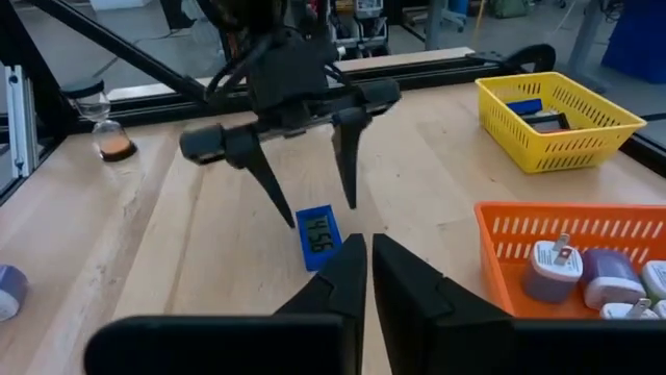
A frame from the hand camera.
Prompt: Distance of the surface at 457,153 from the lens? Measure in inches. Return JSON.
Response: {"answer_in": 16.1}

Prompt: Tell me the distance from the viewpoint to the surface at 124,253. Measure in inches. Return JSON.
Response: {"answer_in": 12.5}

Prompt: how far is it the surface at 228,294 to the surface at 124,253
Measure in inches. Return JSON.
Response: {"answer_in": 4.8}

Prompt: Estimate the depth separation of the surface at 606,77 relative to the surface at 578,165. Measure in inches. Return JSON.
Response: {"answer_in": 81.1}

Prompt: Give the depth of the surface at 228,294 relative to the camera. Measure in inches. Return JSON.
Response: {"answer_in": 10.9}

